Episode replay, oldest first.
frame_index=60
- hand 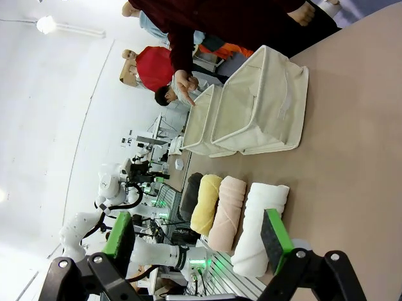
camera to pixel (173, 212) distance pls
Roughly 2.06 metres
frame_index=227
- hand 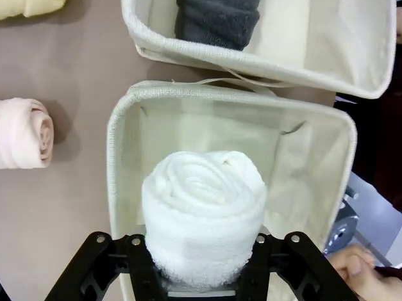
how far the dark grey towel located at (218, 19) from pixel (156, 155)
Roughly 0.17 metres
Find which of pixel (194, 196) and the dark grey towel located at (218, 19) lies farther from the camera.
The dark grey towel located at (218, 19)
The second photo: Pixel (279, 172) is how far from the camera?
Roughly 0.30 metres
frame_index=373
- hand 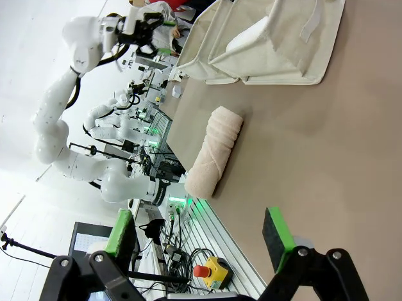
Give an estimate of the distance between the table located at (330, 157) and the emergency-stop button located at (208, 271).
Roughly 0.49 metres
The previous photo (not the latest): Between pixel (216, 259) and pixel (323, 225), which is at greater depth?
Pixel (323, 225)
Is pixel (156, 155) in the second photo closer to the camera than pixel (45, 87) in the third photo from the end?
Yep
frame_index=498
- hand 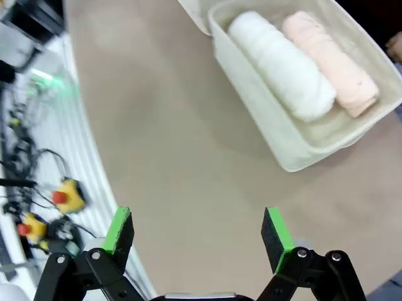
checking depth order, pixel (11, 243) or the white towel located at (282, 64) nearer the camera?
The white towel located at (282, 64)
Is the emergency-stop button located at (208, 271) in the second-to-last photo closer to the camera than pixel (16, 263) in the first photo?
Yep
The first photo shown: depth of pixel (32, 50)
Roughly 4.19 metres
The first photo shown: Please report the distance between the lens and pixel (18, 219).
Roughly 4.02 metres
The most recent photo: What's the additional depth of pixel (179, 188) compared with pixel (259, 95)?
Roughly 0.10 metres
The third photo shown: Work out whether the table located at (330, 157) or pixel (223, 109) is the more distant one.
Pixel (223, 109)
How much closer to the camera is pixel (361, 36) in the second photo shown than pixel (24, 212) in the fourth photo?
0.49 metres
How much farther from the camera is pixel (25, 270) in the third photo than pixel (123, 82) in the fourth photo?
1.49 metres
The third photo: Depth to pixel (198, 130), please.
Roughly 0.80 metres
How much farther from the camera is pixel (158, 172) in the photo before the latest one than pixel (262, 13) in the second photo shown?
1.85 metres
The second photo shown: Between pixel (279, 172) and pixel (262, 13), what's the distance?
Roughly 0.21 metres
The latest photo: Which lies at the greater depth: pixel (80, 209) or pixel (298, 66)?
Pixel (80, 209)
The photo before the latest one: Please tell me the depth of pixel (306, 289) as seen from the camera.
Roughly 0.25 metres
